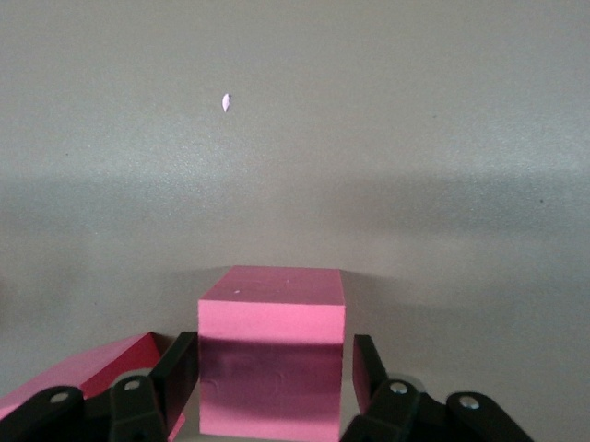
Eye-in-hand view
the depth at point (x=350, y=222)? 19.5 cm
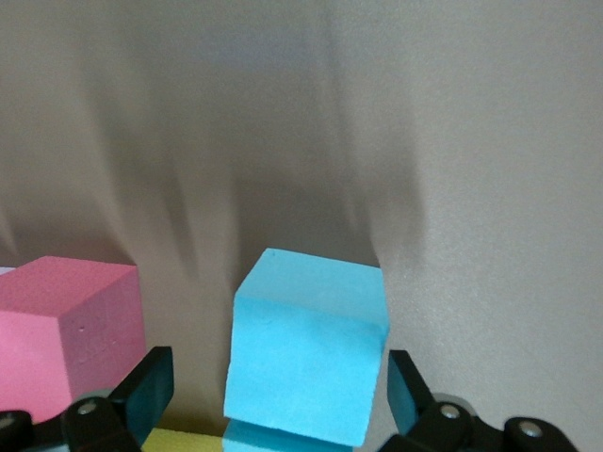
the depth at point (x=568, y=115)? 15.8 cm
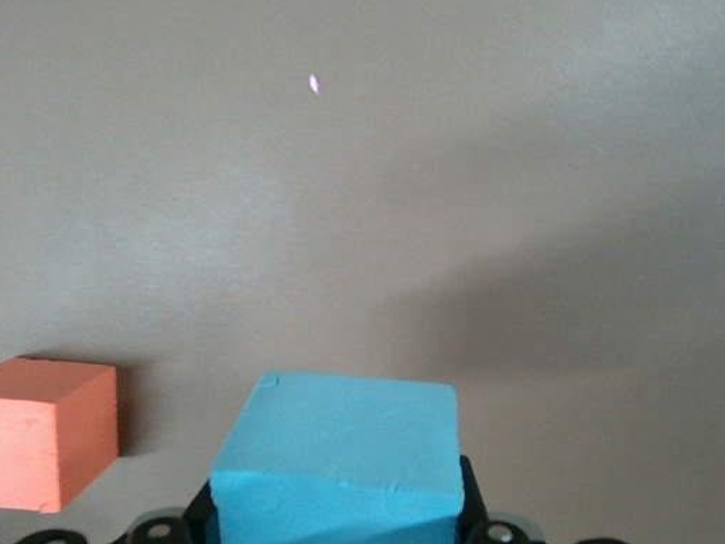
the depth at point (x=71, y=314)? 32.2 cm
